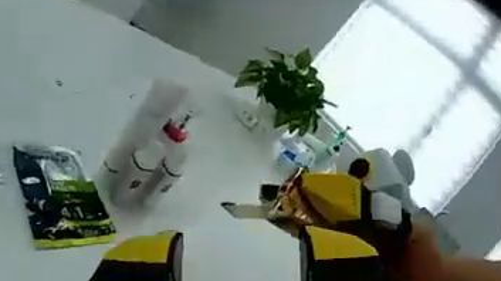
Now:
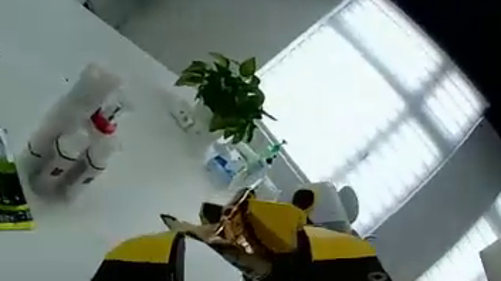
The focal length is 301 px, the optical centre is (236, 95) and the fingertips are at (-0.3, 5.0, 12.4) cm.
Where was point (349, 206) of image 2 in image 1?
[405, 168]
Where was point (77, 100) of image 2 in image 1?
[148, 114]
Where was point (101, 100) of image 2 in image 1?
[171, 111]
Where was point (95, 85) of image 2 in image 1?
[163, 99]
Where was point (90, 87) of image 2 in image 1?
[158, 101]
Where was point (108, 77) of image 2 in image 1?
[174, 89]
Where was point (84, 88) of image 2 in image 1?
[153, 103]
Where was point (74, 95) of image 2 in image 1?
[144, 111]
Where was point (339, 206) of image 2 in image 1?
[394, 169]
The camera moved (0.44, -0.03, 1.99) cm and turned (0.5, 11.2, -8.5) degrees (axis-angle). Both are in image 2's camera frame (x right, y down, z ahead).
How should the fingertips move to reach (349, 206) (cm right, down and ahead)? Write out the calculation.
In image 1: (405, 168)
Lens distortion: too large to triangulate
Depth: about 25.2 cm
Right of the camera: about 10.6 cm
Down from the camera: about 10.4 cm
From the fingertips = (right, down, depth) - fingertips = (10.6, 10.4, 25.2) - (-0.3, 5.0, 12.4) = (10.9, 5.4, 12.8) cm
Would the fingertips close on that exact spot? no
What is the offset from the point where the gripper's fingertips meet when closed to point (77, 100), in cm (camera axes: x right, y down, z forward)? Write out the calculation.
In image 1: (148, 114)
Lens distortion: too large to triangulate
Depth: about 31.6 cm
Right of the camera: about -18.6 cm
Down from the camera: about 0.6 cm
From the fingertips = (right, down, depth) - fingertips = (-18.6, 0.6, 31.6) - (-0.3, 5.0, 12.4) = (-18.3, -4.4, 19.2) cm
Would the fingertips close on that exact spot? no
